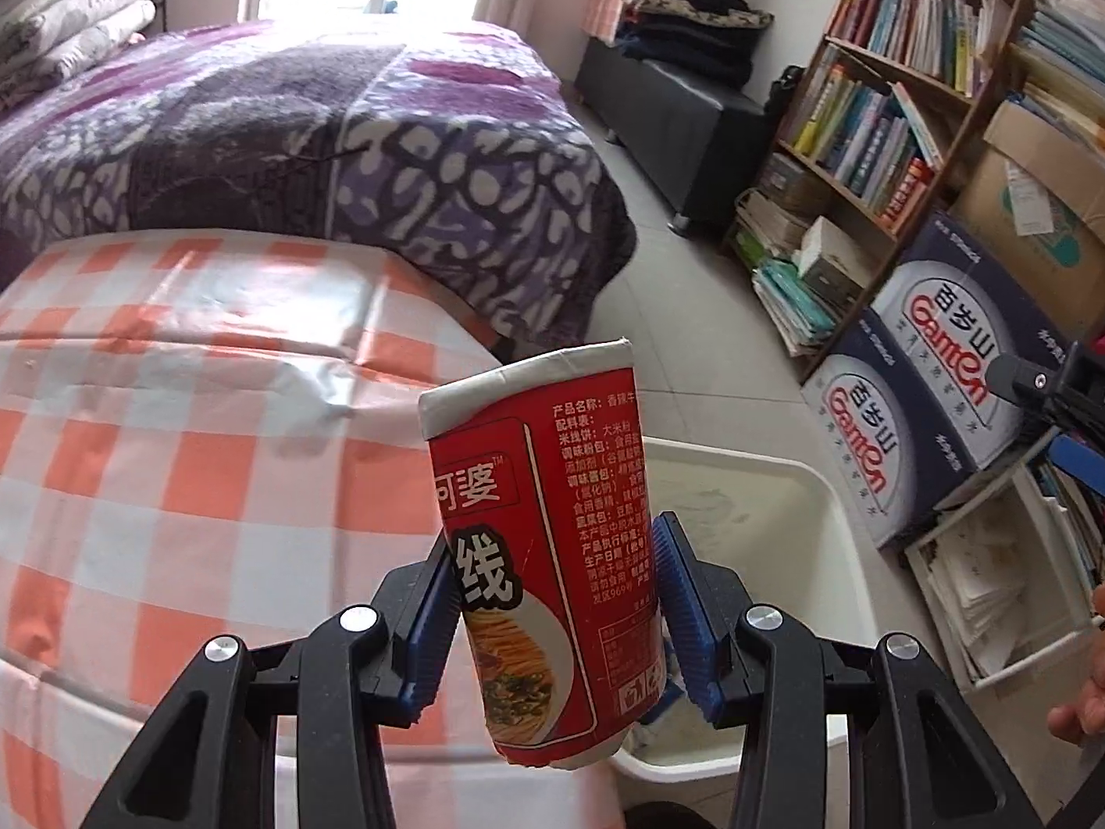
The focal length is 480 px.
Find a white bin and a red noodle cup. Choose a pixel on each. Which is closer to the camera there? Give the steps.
White bin: pixel (764, 517), depth ≈ 39.4 cm
Red noodle cup: pixel (539, 460), depth ≈ 9.3 cm
Compare the depths: 9.3 < 39.4
Closer: red noodle cup
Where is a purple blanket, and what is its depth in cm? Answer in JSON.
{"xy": [439, 147], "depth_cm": 41.5}
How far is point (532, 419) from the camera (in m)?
0.094
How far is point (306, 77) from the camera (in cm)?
45.0
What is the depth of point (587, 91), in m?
1.835
